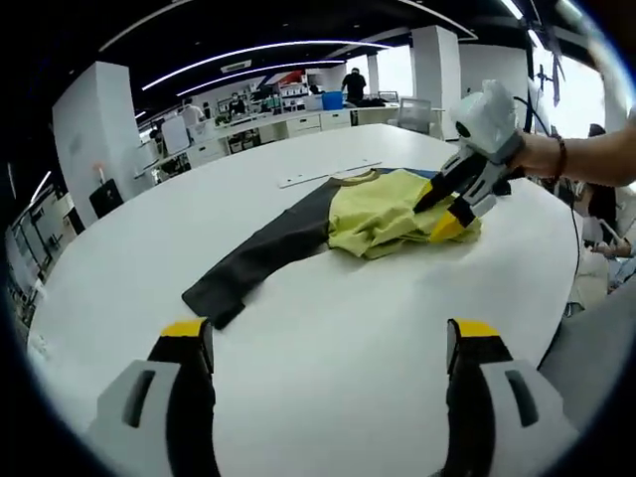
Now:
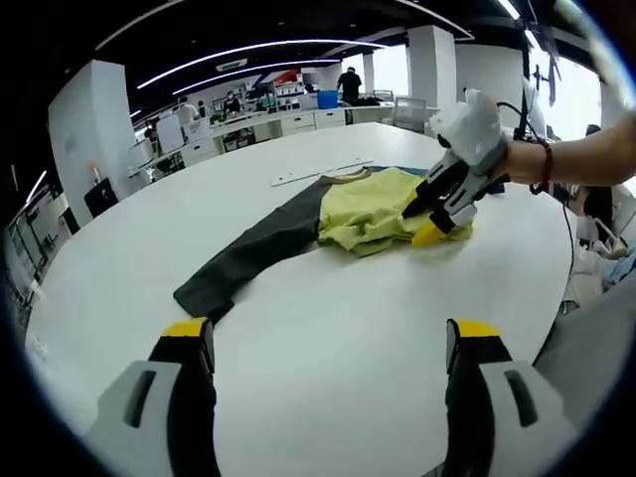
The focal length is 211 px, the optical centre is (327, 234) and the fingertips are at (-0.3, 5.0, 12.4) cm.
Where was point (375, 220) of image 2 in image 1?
[384, 224]
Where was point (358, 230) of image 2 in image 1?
[367, 235]
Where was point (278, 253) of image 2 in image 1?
[288, 256]
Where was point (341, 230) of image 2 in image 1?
[349, 236]
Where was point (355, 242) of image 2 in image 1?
[365, 248]
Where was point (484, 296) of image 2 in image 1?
[491, 299]
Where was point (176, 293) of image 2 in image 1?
[184, 295]
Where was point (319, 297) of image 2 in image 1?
[330, 300]
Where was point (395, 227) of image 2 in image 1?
[406, 226]
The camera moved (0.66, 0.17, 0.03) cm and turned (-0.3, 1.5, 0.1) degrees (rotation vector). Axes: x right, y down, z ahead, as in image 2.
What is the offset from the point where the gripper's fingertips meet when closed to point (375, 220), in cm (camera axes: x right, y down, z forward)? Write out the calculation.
Match in image 1: (384, 224)
Lens distortion: small
With the camera's turn undone = (384, 224) rotated by (0.3, -1.5, -0.1) degrees = (378, 223)
Parallax in x = 378 − 375 = 3 px, too small to triangulate
Depth ≈ 28.2 cm
Right of the camera = (x − centre x) × depth ÷ focal length = (375 − 327) × 28.2 ÷ 211 = 6.4 cm
Down from the camera = (y − centre y) × depth ÷ focal length = (220 − 234) × 28.2 ÷ 211 = -1.9 cm
From the fingertips = (right, down, depth) − fingertips = (6.4, -1.9, 28.2) − (-0.3, 5.0, 12.4) = (6.7, -6.9, 15.8) cm
Between the fingers? no
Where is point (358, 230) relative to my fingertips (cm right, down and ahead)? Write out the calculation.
Match in image 1: (367, 235)
Lens distortion: small
With the camera's turn undone = (367, 235) rotated by (0.3, -1.5, -0.1) degrees = (361, 234)
Parallax in y = 234 − 230 = 4 px, too small to triangulate
Depth ≈ 28.4 cm
Right of the camera = (x − centre x) × depth ÷ focal length = (358 − 327) × 28.4 ÷ 211 = 4.2 cm
Down from the camera = (y − centre y) × depth ÷ focal length = (230 − 234) × 28.4 ÷ 211 = -0.5 cm
From the fingertips = (right, down, depth) − fingertips = (4.2, -0.5, 28.4) − (-0.3, 5.0, 12.4) = (4.5, -5.5, 16.0) cm
Between the fingers? no
